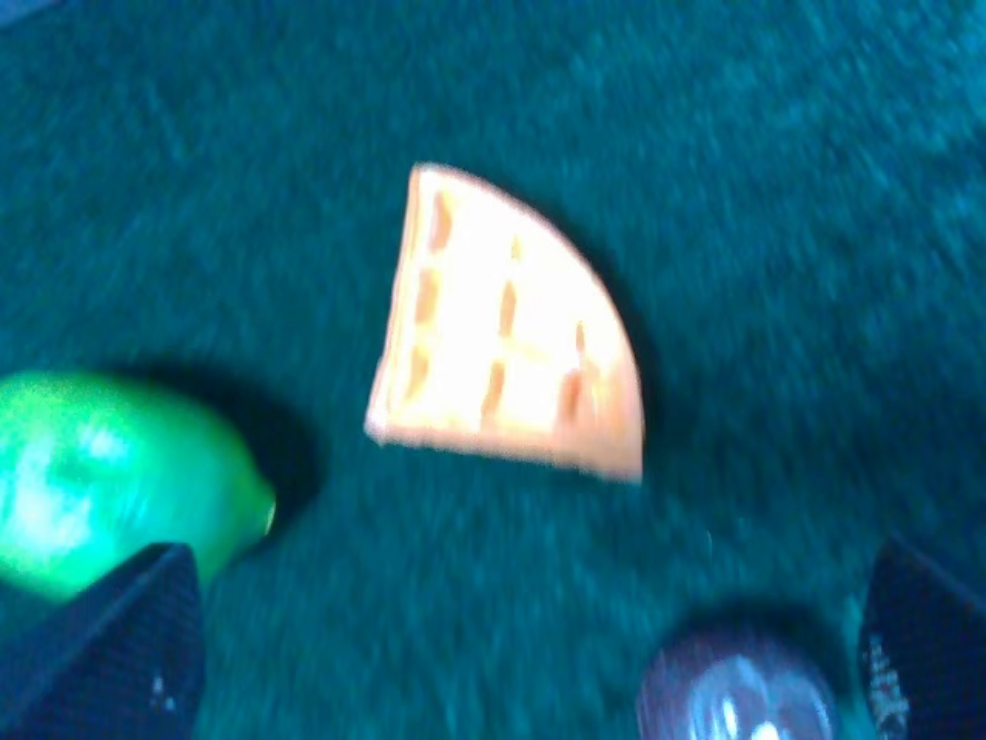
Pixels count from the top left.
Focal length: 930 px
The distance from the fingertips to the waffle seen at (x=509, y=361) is 0.164 m.
